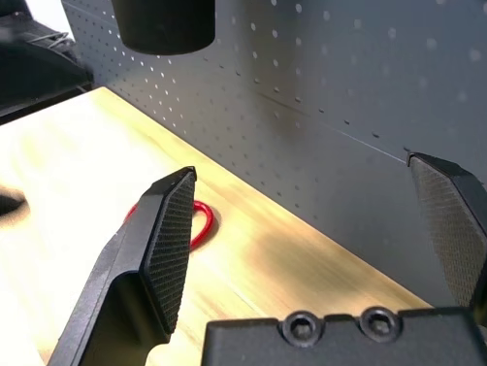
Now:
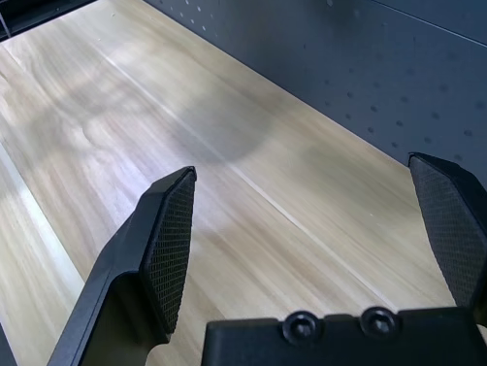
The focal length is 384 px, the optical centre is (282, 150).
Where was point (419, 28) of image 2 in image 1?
[346, 140]
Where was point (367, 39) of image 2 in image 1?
[308, 145]
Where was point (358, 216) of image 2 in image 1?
[305, 295]
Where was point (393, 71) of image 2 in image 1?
[329, 171]
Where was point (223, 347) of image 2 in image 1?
on the gripper
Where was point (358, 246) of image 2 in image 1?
hidden
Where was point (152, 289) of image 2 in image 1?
on the gripper
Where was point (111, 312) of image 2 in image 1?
on the gripper
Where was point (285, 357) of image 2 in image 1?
on the gripper
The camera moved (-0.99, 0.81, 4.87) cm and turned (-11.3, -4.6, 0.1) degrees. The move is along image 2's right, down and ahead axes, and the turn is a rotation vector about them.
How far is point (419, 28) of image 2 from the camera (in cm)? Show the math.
Match in image 1: (346, 140)
Lens distortion: small
Without the rotation = (346, 140) rotated by (11.3, 4.6, -0.1) degrees = (380, 62)
Parallax in x = 380 - 419 = -39 px
Pixels from centre = 380 - 282 = 98 px
Depth = (focal length · move right - pixels from centre · move ahead) / parallax = (384 · (-0.99) - 98 · 4.87) / (-39) = (-380.16 - 477.26) / (-39) = -857.42 / (-39) = 22.0 cm
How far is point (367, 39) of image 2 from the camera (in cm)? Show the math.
Match in image 1: (308, 145)
Lens distortion: small
Without the rotation = (308, 145) rotated by (11.3, 4.6, -0.1) degrees = (340, 68)
Parallax in y = 68 - 39 = 29 px
Pixels from centre = 68 - 150 = -82 px
Depth = (focal length · move down - pixels from centre · move ahead) / parallax = (384 · 0.81 - (-82) · 4.87) / 29 = (311.04 - (-399.34)) / 29 = 710.38 / 29 = 24.5 cm
